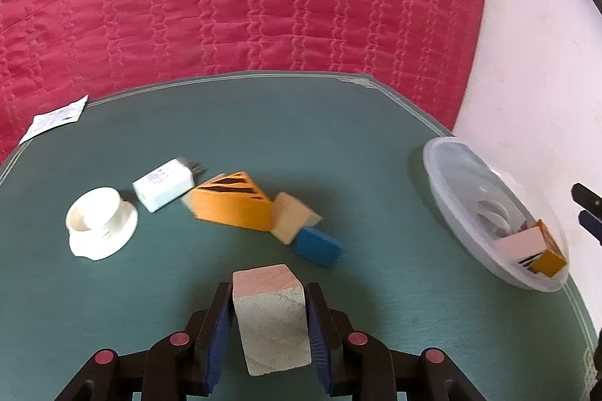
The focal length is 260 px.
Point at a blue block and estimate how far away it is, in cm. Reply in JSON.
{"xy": [318, 247], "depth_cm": 16.4}
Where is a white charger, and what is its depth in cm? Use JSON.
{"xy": [164, 185], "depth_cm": 19.2}
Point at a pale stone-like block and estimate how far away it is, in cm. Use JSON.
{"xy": [271, 317], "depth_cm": 10.7}
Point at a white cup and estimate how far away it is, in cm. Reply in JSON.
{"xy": [100, 220], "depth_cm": 16.5}
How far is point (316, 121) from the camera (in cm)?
32.1
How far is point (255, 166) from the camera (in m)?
0.245
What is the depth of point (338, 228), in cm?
19.7
